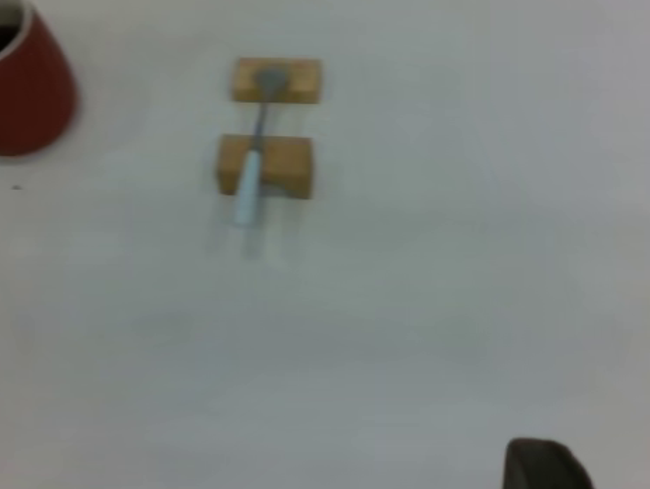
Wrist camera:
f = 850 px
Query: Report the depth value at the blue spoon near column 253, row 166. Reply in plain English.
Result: The blue spoon near column 253, row 166 is at a depth of 528 mm.
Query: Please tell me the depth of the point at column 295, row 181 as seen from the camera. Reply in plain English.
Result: Looking through the camera, the point at column 295, row 181 is about 534 mm away.
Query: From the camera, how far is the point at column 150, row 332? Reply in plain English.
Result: Along the camera's viewing axis, the point at column 150, row 332 is 509 mm out.
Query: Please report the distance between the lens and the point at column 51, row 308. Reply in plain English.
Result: The image puts the point at column 51, row 308 at a depth of 518 mm.
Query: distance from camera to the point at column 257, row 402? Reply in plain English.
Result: The estimated depth of the point at column 257, row 402 from the camera is 486 mm.
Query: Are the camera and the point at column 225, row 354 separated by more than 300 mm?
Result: Yes
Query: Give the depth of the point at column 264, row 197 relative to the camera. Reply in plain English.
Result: Measured from the camera, the point at column 264, row 197 is 557 mm away.
